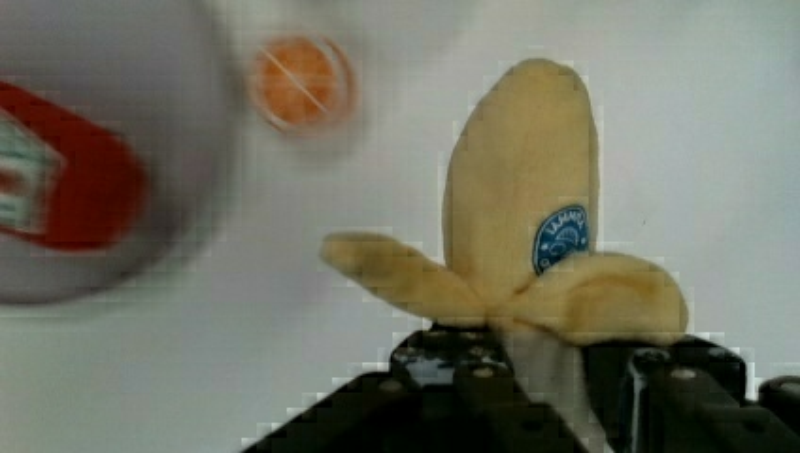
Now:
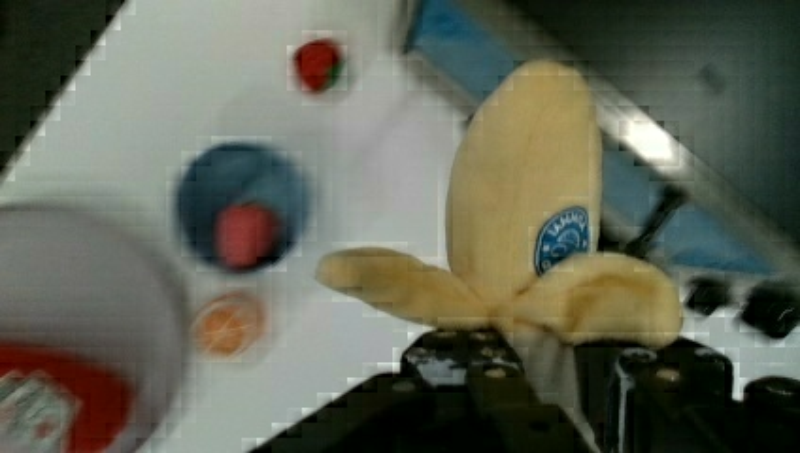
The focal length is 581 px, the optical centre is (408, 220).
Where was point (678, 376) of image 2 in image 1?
on the gripper
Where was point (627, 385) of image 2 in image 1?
on the gripper
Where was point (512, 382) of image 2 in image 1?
on the gripper
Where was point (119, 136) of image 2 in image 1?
out of view
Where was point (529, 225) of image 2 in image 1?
moved
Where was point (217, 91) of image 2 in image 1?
out of view
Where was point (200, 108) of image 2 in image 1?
out of view
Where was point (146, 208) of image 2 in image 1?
out of view
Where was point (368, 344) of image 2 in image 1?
out of view
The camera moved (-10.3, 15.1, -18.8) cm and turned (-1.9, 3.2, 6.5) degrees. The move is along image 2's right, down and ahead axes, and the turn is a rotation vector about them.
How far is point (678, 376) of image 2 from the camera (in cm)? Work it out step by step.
In image 1: it moves with the camera, so can't triangulate
Depth by eye ~ 11.4 cm
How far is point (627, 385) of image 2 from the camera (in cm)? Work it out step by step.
In image 1: it moves with the camera, so can't triangulate
Depth by eye ~ 12.7 cm
